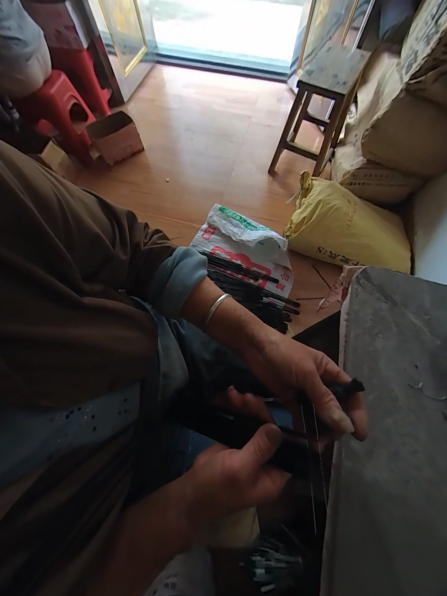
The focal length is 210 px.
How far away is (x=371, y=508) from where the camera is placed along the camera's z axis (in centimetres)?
24.4

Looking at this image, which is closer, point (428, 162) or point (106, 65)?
point (428, 162)

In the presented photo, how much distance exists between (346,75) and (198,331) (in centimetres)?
157.1

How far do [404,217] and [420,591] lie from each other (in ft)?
5.236

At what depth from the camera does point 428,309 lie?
1.065 feet

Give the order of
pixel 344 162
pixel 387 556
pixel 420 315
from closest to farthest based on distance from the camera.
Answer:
pixel 387 556, pixel 420 315, pixel 344 162

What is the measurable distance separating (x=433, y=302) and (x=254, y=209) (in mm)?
1255

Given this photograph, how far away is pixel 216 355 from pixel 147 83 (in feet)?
9.034

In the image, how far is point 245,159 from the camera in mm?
1560

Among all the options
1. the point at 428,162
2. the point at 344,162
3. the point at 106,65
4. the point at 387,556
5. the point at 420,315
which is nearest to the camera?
the point at 387,556

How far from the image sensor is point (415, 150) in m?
1.079

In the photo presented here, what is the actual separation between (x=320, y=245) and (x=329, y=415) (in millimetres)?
1096

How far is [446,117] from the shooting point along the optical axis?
94.1 centimetres

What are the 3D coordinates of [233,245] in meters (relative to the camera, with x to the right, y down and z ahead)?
(0.059, -0.315, 1.267)

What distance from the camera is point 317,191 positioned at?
1.138 metres

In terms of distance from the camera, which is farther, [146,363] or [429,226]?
[429,226]

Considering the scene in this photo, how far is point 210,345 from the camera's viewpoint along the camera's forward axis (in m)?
0.446

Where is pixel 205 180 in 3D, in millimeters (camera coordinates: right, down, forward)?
(-126, -822, 1489)

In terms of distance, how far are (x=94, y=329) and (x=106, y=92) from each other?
2.471 meters

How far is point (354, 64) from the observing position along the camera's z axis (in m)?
1.111

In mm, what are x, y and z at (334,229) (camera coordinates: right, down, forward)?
(566, -349, 1080)

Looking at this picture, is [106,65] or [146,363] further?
[106,65]

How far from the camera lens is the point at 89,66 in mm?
1617
